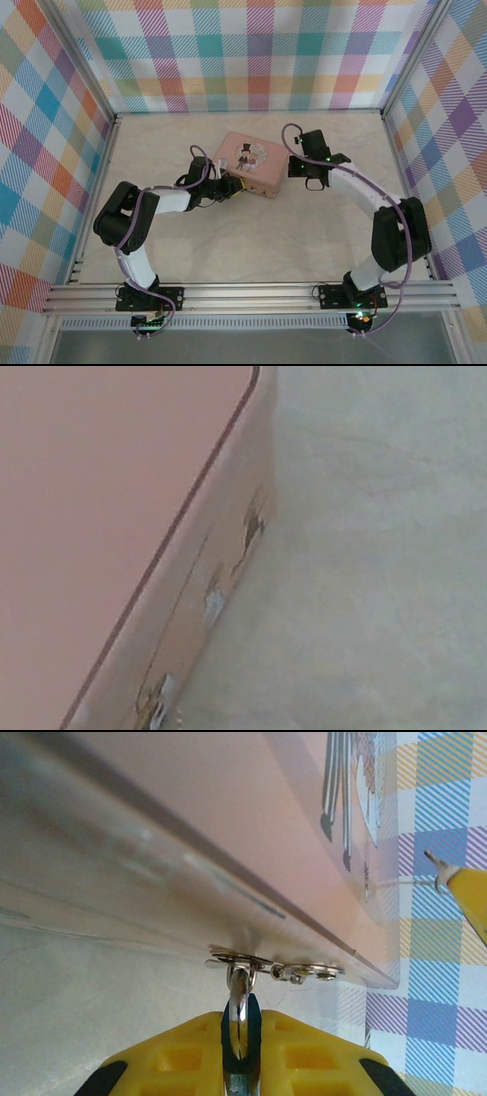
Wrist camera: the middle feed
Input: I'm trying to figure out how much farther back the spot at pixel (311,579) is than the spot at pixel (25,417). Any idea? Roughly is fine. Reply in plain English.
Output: The additional distance from the camera to the spot at pixel (311,579), beyond the spot at pixel (25,417), is 0.07 m.
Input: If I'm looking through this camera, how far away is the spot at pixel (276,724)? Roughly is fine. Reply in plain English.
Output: Seen from the camera, the spot at pixel (276,724) lies at a depth of 0.21 m.
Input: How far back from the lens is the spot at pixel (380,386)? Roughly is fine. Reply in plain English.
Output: The range from the camera to the spot at pixel (380,386) is 0.24 m.
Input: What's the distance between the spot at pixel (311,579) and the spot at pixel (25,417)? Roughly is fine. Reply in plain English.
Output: The distance from the spot at pixel (311,579) to the spot at pixel (25,417) is 0.11 m.
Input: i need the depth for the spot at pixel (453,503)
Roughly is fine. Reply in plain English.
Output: From where the picture was taken, the spot at pixel (453,503) is about 0.22 m away.
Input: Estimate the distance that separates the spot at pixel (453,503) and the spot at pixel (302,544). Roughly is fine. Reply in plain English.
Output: distance from the spot at pixel (453,503) to the spot at pixel (302,544) is roughly 0.05 m
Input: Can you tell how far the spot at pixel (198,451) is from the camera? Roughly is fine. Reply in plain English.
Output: The range from the camera to the spot at pixel (198,451) is 0.15 m.
